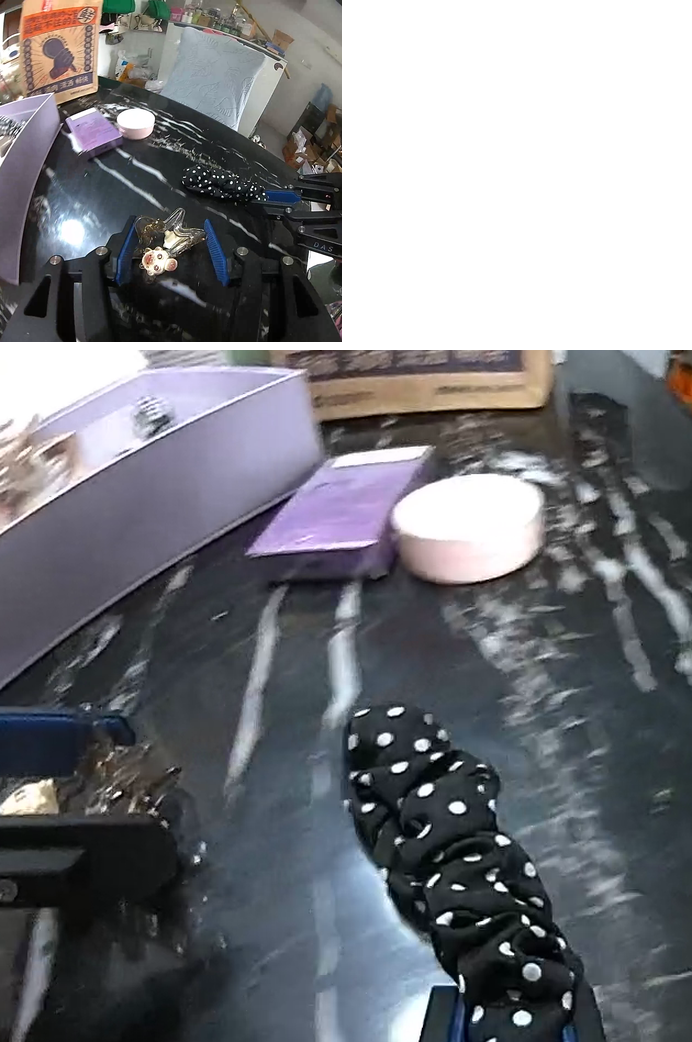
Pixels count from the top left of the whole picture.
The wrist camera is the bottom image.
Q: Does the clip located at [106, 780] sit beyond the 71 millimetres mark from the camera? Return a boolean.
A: True
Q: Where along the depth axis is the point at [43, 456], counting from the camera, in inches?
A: About 15.8 inches.
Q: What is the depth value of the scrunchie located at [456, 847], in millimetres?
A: About 123 millimetres.
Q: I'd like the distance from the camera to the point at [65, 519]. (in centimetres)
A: About 26.5 centimetres.
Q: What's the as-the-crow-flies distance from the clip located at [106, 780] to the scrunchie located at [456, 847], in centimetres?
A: About 9.6 centimetres.
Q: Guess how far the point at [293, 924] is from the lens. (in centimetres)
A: About 15.0 centimetres.
